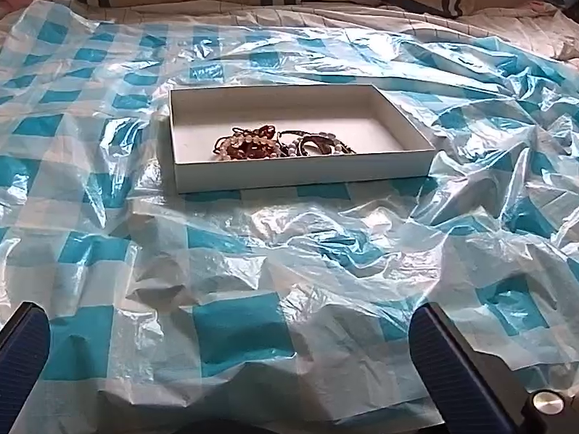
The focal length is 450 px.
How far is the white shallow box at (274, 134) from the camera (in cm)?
56.5
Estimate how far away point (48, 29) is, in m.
0.88
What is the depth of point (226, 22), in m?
1.02
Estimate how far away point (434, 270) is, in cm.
31.8
